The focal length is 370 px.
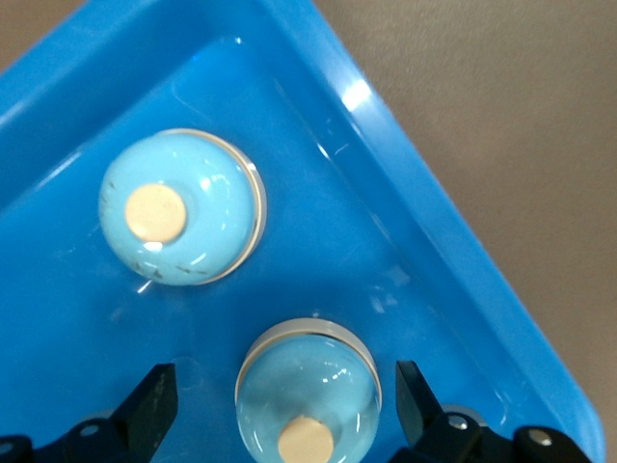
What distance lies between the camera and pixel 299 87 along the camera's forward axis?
0.14 meters

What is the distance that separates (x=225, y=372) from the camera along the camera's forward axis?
0.577 feet

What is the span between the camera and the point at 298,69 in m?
0.14

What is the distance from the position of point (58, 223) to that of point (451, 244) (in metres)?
0.17

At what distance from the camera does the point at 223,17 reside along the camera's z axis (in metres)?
0.14

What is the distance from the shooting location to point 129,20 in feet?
0.42

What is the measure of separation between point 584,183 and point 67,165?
228 mm

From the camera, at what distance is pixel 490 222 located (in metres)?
0.17

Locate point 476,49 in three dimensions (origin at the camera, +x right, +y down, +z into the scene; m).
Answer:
(0.070, -0.078, 0.156)

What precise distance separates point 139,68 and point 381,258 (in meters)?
0.13

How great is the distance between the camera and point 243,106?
0.16m

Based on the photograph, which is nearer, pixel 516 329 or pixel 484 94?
pixel 516 329

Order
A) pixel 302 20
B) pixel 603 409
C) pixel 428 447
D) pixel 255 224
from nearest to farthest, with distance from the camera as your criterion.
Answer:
1. pixel 428 447
2. pixel 302 20
3. pixel 255 224
4. pixel 603 409

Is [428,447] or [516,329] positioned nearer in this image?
[428,447]

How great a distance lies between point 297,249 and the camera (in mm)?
167

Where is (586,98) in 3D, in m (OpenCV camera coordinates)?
(0.118, -0.057, 0.157)

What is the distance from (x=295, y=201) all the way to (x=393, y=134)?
0.05m
